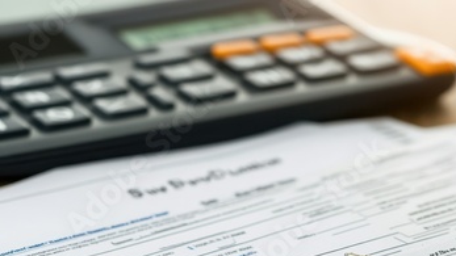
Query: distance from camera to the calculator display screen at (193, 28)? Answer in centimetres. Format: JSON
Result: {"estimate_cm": 42.6}
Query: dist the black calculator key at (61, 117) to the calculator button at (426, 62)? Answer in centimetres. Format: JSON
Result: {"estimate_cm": 10.0}
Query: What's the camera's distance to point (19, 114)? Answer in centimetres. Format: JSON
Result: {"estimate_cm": 36.9}
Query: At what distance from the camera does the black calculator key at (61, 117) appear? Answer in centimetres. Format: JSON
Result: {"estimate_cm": 36.8}
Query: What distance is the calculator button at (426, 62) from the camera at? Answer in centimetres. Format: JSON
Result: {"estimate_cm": 40.9}
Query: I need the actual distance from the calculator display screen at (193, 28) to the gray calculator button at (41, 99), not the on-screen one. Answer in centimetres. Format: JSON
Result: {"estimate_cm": 6.6}
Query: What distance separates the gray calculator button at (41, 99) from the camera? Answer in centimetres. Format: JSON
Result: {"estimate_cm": 37.3}
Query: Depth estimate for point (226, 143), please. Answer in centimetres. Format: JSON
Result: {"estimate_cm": 38.7}
